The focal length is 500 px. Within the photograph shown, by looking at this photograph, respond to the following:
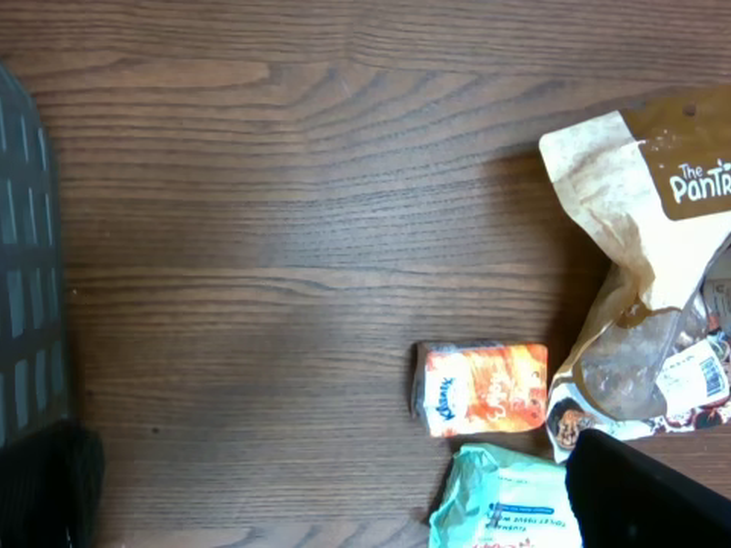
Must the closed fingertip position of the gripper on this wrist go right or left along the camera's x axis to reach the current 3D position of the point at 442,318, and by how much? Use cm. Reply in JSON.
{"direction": "right", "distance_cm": 5.6}

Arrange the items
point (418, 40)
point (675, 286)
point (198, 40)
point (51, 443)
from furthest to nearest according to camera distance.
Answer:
1. point (418, 40)
2. point (198, 40)
3. point (675, 286)
4. point (51, 443)

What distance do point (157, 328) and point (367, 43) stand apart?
0.704 feet

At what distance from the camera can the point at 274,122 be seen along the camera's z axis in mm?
295

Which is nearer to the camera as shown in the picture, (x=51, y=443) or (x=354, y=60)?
(x=51, y=443)

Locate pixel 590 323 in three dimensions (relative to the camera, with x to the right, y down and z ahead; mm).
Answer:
(137, 30, 312)

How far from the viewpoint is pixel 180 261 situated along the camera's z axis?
11.34 inches

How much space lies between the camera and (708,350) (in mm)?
326

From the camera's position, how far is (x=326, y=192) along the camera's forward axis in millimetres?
302

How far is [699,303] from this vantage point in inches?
13.08

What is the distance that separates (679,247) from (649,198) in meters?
0.029

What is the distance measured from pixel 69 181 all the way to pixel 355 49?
0.615 ft

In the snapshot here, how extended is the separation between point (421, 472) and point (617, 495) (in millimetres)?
253

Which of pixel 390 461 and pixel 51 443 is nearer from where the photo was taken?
pixel 51 443

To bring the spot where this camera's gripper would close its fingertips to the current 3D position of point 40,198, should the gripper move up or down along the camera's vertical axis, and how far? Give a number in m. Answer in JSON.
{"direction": "up", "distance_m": 0.071}

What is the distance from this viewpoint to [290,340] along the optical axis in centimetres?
30.1

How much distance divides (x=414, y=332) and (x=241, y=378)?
11.1 cm

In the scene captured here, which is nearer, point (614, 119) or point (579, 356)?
point (614, 119)

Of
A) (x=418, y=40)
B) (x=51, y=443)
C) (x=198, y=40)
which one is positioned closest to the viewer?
(x=51, y=443)

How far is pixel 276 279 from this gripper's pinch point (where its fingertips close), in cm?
21.1

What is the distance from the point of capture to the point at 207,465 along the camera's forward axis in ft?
0.971

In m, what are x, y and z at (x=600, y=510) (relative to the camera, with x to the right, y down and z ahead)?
(0.041, 0.041, 0.089)

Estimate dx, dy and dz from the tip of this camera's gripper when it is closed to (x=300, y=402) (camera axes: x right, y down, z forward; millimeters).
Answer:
(-33, 46, 209)

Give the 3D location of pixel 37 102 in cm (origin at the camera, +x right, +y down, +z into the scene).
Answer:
(-18.9, -9.9, 27.0)

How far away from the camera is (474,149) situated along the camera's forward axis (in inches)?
12.48

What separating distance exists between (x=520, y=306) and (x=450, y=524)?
0.143m

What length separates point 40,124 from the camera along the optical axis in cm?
25.1
